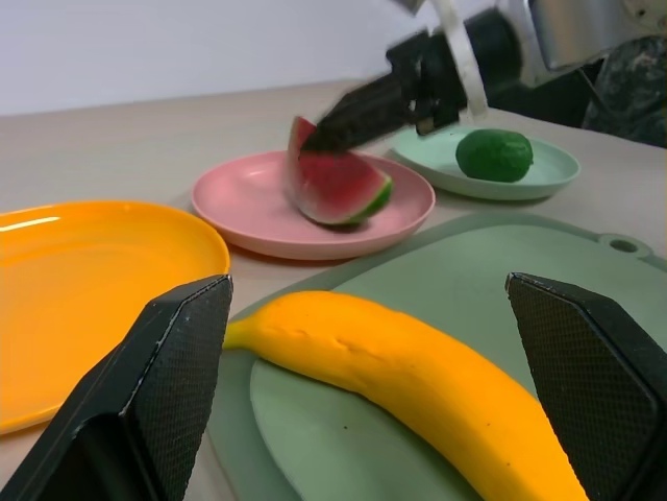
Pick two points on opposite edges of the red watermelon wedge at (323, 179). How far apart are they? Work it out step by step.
True size ≈ 8.2 cm
Edges: (286, 155), (374, 213)
Apparent size = √((374 − 286)² + (213 − 155)²) = 105 px
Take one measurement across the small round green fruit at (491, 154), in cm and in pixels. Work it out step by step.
True size ≈ 7.2 cm
Edges: (455, 152), (532, 158)
Apparent size = √((532 − 455)² + (158 − 152)²) = 77 px
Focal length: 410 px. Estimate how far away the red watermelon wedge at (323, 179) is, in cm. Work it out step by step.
Distance = focal length × true size / apparent size = 410 × 8.2 / 105 = 32.0 cm
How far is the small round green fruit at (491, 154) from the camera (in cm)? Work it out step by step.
Distance = focal length × true size / apparent size = 410 × 7.2 / 77 = 38.3 cm
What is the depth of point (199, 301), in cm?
8.0
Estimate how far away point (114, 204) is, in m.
0.302
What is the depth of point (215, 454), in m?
0.156
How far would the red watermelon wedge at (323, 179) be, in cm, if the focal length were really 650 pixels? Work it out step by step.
Distance = focal length × true size / apparent size = 650 × 8.2 / 105 = 50.8 cm
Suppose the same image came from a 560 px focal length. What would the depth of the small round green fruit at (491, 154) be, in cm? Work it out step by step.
Distance = focal length × true size / apparent size = 560 × 7.2 / 77 = 52.4 cm
